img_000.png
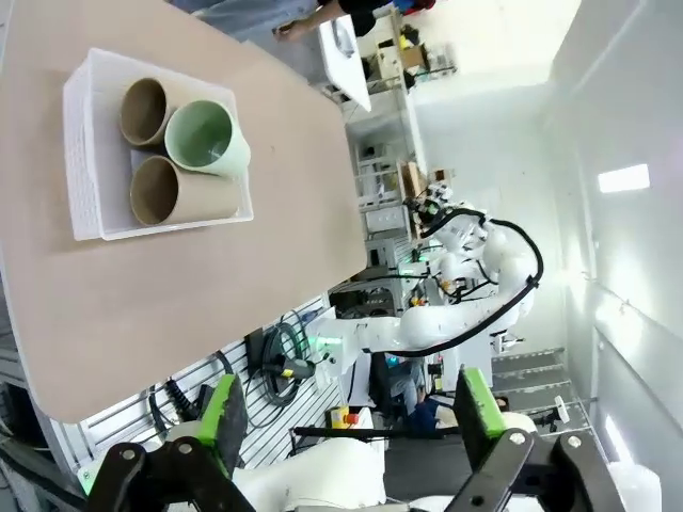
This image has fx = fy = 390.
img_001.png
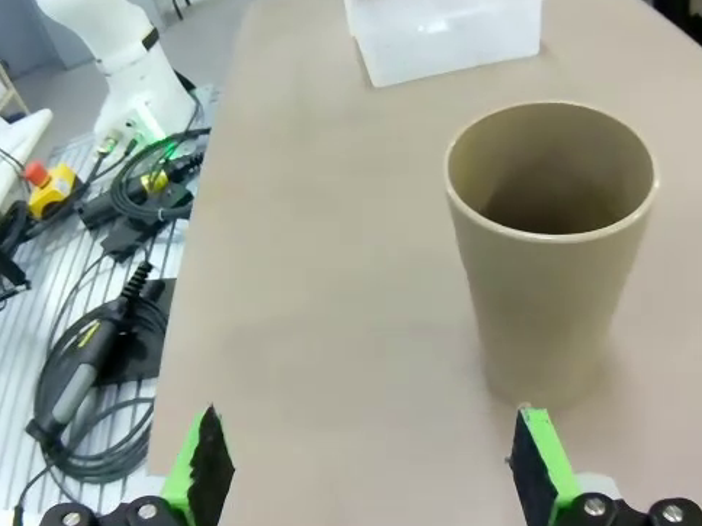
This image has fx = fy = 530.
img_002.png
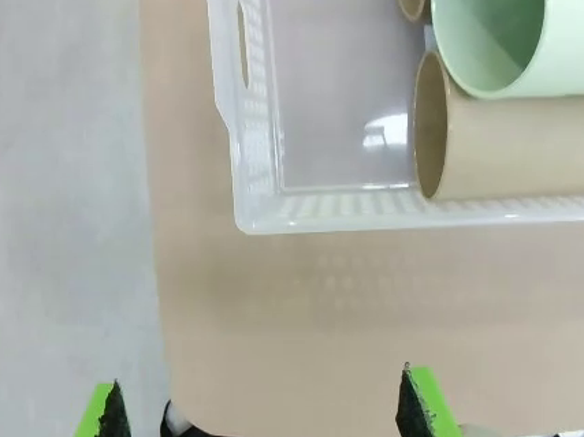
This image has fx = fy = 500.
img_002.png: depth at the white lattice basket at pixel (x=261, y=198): 329 millimeters
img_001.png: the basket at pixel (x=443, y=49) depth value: 524 millimeters
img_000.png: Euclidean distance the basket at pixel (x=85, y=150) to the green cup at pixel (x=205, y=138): 161 millimeters
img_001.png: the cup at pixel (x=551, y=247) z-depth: 171 millimeters
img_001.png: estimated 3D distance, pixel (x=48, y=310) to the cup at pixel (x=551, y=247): 715 millimeters
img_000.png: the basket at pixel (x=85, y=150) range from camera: 410 millimeters
